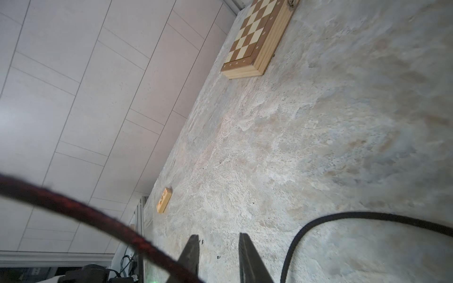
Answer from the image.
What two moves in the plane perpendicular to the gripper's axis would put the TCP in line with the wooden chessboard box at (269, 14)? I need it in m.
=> In the gripper's own frame, pointing the fingers straight at the wooden chessboard box at (269, 14) calls for a shift of 0.096m right and 0.166m up.
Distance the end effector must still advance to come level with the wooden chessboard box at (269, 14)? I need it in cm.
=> To be level with the wooden chessboard box at (269, 14), the gripper must still advance 29.5cm.
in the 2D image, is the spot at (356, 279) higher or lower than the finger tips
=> In the 2D image, the spot at (356, 279) appears lower than the finger tips.
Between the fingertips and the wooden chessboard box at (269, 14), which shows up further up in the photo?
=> In the photo, the wooden chessboard box at (269, 14) appears further up.
